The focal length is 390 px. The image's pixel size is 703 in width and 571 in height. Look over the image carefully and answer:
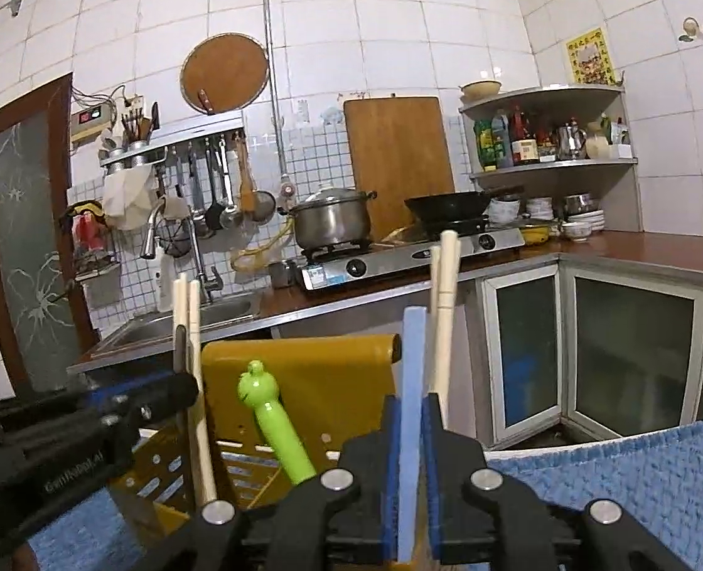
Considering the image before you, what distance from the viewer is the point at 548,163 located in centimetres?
133.7

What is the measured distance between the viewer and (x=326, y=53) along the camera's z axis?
1432 millimetres

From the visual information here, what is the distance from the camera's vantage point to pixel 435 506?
0.069 meters

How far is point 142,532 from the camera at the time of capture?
0.135m

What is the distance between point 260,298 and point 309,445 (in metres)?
1.089

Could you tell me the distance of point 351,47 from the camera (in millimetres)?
1451

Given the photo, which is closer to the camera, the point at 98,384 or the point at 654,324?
the point at 654,324

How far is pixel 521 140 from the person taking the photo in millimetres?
1412

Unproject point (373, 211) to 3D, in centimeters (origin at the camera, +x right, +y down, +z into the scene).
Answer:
(8.6, -29.9, 153.5)

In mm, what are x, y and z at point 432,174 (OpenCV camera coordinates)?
(336, -475, 1576)

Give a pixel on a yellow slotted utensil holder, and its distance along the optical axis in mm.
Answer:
(307, 369), 166 mm

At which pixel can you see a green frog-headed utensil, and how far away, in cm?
(273, 425), 15.6 cm

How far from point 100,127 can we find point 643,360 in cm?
207.4

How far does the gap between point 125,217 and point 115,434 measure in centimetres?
136.6

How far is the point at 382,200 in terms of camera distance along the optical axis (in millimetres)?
1538

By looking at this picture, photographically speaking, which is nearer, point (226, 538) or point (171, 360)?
point (226, 538)

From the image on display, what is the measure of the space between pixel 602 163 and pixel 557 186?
415 mm

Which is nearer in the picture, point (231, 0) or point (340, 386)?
point (340, 386)

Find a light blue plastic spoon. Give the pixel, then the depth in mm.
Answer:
(412, 394), 107 mm

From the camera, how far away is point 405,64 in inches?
59.62
